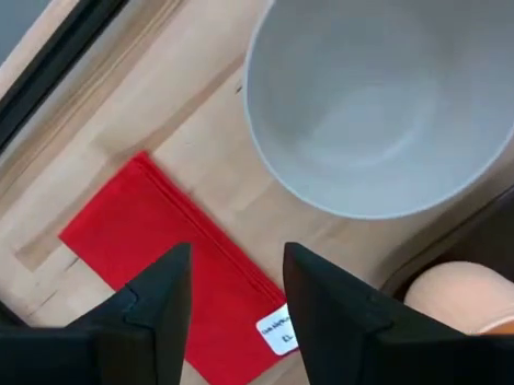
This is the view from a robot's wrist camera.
Prompt: From the tips of the fingers, how far is it to the red napkin at (153, 246)?
Response: 8.5 inches

